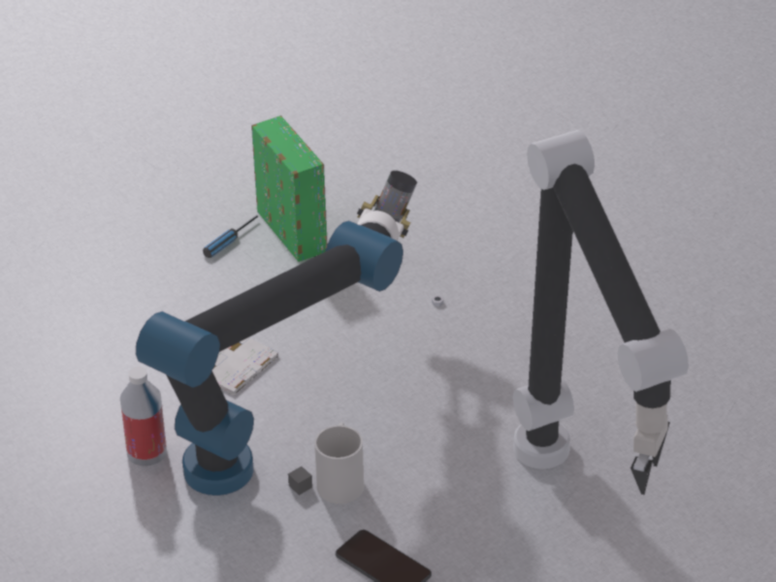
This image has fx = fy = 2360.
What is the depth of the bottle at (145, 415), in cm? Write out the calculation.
Real size ≈ 6.7 cm
Opposite edges: (122, 418), (162, 413)
Size in pixels = √((162 − 122)² + (418 − 413)²) = 40 px
Depth = focal length × real size ÷ size in pixels = 2360 × 6.7 ÷ 40 = 395.3 cm
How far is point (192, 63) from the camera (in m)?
4.809
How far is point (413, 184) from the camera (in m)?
4.067
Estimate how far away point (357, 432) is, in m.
3.838
